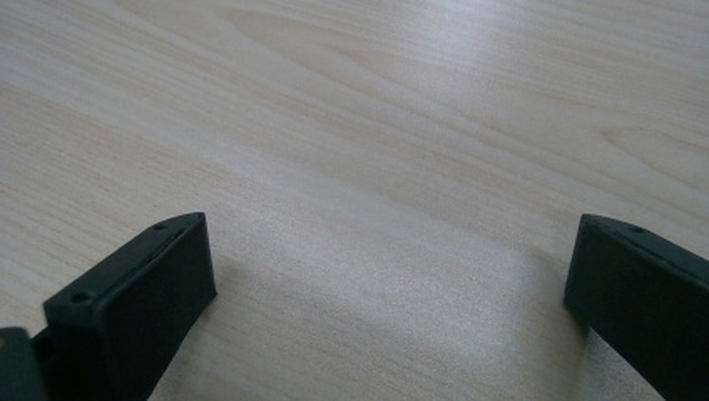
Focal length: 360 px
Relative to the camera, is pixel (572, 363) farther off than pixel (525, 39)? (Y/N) N
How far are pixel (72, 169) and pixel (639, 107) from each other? 203 mm
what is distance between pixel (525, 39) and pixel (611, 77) 36 mm
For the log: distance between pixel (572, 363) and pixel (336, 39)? 137 mm
